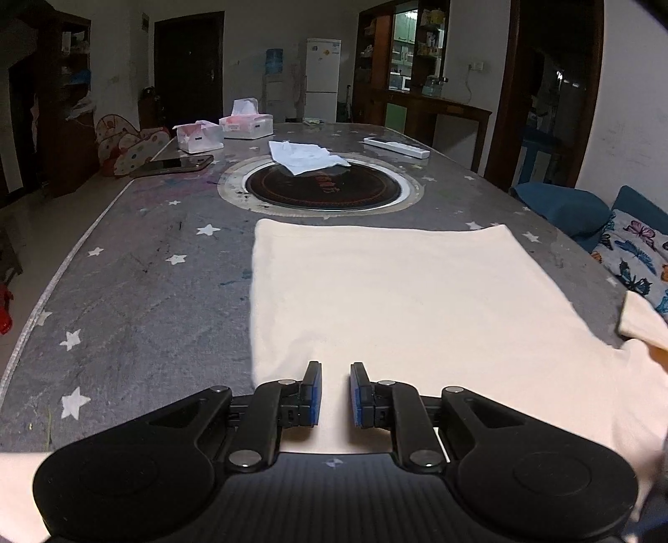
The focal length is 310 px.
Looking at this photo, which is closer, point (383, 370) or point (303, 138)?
point (383, 370)

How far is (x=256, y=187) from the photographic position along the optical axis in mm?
425

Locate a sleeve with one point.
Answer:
(638,321)

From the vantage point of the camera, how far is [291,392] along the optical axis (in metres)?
0.106

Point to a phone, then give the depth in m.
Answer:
[175,164], 0.496 m

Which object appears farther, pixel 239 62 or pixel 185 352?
pixel 239 62

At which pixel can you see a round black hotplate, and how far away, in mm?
(323, 189), 431 mm

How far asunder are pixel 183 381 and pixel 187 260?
0.140m

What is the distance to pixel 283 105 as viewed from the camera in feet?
13.259

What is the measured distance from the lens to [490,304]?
236mm

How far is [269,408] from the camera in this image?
0.282 feet

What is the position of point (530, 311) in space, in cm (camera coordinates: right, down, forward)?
(16.9, 1.6, 23.1)

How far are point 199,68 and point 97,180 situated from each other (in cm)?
226.9

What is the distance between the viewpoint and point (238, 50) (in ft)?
10.982

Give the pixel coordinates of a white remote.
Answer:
(396,146)

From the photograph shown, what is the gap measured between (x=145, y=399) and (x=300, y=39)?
16.667ft

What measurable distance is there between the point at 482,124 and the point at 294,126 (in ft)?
6.647

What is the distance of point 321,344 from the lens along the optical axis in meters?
0.194

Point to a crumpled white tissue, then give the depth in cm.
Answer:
(304, 156), 54.6 cm

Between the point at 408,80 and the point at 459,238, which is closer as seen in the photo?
the point at 459,238

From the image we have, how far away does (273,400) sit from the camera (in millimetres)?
92

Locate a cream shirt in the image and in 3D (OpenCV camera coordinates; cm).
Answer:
[396,293], at (4.8, -0.1, 24.2)

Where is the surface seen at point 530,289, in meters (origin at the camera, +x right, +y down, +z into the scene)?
(0.186, -0.004, 0.254)
